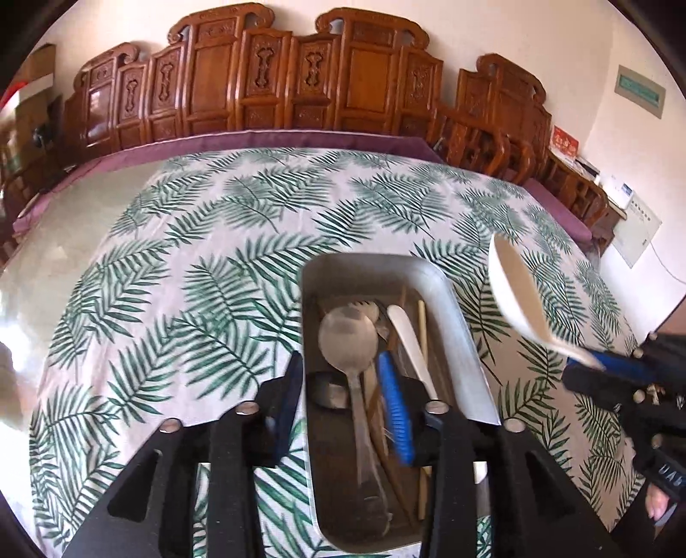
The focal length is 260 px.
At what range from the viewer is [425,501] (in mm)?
136

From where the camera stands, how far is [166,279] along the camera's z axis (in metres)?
0.24

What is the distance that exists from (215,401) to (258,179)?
1.154 ft

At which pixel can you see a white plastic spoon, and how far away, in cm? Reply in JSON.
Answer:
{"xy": [409, 339], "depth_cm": 19.8}

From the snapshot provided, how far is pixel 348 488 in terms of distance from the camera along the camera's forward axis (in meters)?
0.14

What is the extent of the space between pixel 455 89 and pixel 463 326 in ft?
4.48

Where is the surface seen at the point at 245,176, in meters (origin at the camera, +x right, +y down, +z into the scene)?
(-0.165, -0.198, 0.398)

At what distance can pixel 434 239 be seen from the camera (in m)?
0.34

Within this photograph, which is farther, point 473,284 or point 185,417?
point 473,284

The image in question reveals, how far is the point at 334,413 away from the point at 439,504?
0.477 feet

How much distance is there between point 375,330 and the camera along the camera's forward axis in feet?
0.62

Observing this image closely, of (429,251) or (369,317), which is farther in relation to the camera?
(429,251)

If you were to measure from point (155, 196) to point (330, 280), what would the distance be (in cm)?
36.1

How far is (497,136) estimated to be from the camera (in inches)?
23.96

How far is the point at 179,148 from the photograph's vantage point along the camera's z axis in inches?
30.39

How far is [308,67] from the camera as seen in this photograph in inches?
32.14

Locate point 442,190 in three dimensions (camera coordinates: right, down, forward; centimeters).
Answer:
(19.2, -19.5, 45.6)

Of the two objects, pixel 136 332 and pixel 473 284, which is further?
pixel 473 284
